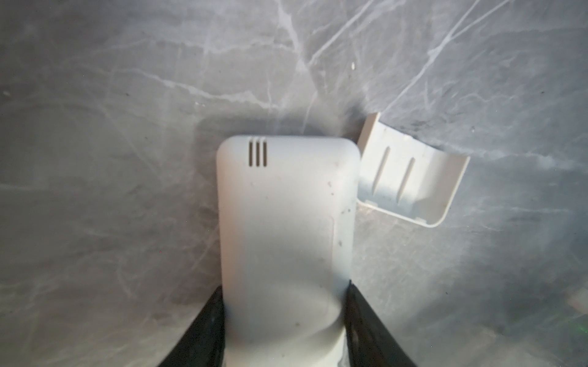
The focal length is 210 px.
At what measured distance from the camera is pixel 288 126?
3.58 inches

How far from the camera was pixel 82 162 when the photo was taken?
3.06 inches

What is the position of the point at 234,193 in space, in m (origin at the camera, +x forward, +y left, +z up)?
(0.071, 0.018, -0.004)

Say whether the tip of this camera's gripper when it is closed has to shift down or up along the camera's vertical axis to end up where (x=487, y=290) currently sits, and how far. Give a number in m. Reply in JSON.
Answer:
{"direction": "down", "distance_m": 0.018}

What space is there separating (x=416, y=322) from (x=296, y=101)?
0.14m

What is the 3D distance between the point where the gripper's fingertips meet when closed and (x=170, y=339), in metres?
0.06

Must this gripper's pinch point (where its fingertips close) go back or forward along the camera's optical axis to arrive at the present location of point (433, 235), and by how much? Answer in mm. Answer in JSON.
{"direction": "forward", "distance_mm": 25}

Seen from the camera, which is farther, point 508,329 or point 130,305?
point 508,329

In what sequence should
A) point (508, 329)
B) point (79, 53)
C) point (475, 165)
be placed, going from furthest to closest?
1. point (508, 329)
2. point (475, 165)
3. point (79, 53)

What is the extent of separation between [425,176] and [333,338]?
0.09 meters

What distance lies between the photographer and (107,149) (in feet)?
0.26

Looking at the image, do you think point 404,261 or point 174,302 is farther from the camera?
point 404,261

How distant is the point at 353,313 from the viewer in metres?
0.09

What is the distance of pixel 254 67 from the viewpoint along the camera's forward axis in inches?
3.30

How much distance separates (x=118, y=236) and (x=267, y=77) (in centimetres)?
8.7

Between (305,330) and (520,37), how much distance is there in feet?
0.57

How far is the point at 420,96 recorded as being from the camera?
10.2 centimetres

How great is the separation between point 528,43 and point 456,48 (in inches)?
1.80

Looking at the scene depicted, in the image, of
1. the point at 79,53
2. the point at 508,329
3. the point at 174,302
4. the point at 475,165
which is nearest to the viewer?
the point at 79,53

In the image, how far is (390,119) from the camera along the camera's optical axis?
0.10 meters

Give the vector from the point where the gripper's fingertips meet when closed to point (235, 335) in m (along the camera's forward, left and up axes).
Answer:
(-0.011, 0.020, -0.008)

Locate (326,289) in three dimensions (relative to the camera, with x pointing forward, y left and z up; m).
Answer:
(0.082, -0.016, -0.041)

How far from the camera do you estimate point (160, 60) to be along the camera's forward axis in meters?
0.08

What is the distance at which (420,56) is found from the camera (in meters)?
0.10

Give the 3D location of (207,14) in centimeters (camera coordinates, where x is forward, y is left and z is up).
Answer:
(7.7, 3.0, 5.9)

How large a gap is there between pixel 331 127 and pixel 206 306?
86 mm

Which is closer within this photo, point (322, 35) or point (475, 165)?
point (322, 35)
